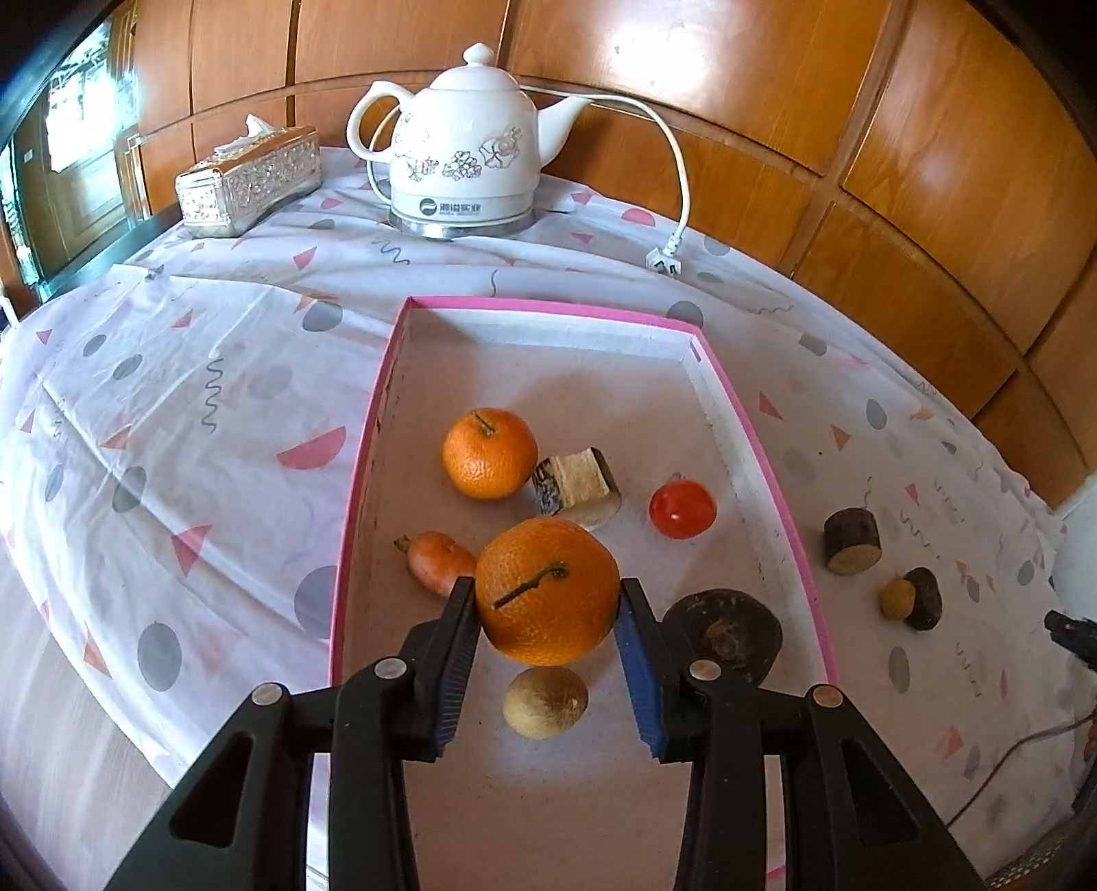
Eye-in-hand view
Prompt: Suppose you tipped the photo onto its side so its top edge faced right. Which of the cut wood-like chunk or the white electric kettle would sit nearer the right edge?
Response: the white electric kettle

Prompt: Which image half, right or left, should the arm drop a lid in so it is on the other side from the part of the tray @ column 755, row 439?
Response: left

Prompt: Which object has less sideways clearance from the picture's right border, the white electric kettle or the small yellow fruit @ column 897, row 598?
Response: the small yellow fruit

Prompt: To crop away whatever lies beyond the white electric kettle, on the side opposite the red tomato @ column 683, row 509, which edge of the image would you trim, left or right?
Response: left

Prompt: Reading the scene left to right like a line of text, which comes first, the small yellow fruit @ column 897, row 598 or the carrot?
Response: the carrot

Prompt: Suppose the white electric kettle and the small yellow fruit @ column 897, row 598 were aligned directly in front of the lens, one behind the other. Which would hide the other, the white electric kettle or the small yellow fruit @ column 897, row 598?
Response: the small yellow fruit

